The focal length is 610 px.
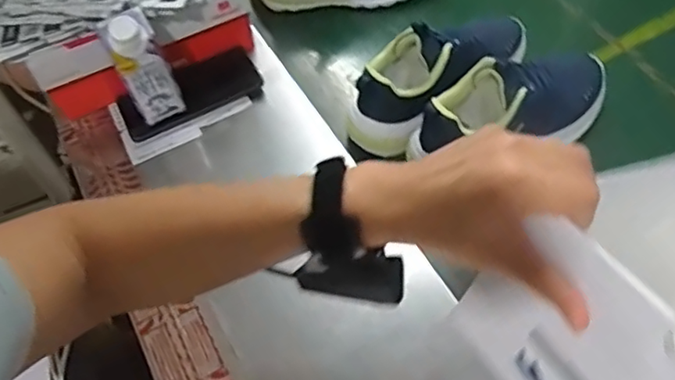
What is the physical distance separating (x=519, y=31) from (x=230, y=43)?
350 mm

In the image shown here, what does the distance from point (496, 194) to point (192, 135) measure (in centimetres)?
44.7

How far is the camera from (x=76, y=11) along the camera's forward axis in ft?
2.059

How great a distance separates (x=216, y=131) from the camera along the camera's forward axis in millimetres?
688

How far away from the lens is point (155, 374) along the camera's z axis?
540mm

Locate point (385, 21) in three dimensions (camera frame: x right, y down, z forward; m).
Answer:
(0.068, -0.238, 0.856)

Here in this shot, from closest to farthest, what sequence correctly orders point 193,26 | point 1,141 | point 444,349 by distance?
point 444,349 → point 193,26 → point 1,141

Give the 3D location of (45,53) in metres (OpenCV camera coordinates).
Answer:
(-0.309, -0.144, 0.641)

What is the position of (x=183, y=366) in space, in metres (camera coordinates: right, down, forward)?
(-0.137, 0.157, 0.539)

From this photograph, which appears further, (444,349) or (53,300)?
(444,349)

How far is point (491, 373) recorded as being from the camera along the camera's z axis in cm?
51.7

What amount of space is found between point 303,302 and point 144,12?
33.7 cm

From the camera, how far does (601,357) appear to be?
334 mm

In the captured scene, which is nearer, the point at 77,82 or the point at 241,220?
the point at 241,220

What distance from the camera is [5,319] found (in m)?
0.295

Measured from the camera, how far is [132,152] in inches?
26.77

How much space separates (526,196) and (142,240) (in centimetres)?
22.6

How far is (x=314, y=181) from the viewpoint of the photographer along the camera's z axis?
38.8cm

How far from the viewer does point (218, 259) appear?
0.381m

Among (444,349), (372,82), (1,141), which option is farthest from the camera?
(1,141)

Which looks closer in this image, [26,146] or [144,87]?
[144,87]

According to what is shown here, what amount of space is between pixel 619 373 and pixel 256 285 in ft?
1.114

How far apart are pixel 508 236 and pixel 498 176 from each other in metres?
0.035
